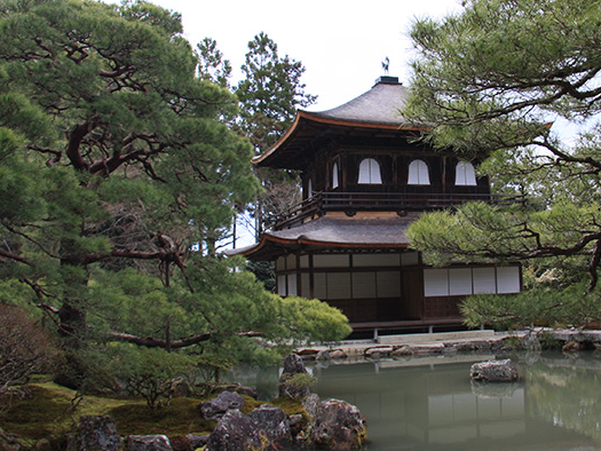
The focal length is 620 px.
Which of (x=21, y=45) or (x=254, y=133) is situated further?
(x=254, y=133)

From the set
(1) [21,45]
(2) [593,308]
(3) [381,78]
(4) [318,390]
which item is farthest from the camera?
(3) [381,78]

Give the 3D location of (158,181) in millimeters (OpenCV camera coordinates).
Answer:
(-1857, -592, 8513)

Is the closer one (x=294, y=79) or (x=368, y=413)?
(x=368, y=413)

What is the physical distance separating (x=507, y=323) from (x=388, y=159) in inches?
413

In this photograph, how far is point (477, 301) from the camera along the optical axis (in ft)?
19.5

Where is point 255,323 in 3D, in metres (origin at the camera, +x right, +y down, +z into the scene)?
(-0.54, 1.23, 7.99)

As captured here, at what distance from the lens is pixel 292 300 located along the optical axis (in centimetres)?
874

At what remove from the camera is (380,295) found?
54.0 feet

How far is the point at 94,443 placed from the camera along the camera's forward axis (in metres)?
6.71

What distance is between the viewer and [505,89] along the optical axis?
372cm

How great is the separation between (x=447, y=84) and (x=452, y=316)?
12.5m

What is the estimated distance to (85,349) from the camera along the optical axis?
7445 mm

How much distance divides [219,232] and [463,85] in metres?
4.95

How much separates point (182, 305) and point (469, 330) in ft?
33.5

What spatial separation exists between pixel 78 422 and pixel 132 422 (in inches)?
23.5

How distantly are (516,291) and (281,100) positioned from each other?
15057 millimetres

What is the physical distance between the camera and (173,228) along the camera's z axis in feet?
26.9

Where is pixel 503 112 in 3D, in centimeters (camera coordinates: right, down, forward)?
(139, -78, 409)

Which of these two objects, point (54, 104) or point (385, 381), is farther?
point (385, 381)

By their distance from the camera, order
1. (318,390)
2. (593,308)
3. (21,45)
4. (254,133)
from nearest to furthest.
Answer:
(593,308), (21,45), (318,390), (254,133)

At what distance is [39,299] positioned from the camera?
7069 mm

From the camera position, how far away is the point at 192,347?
29.0 ft
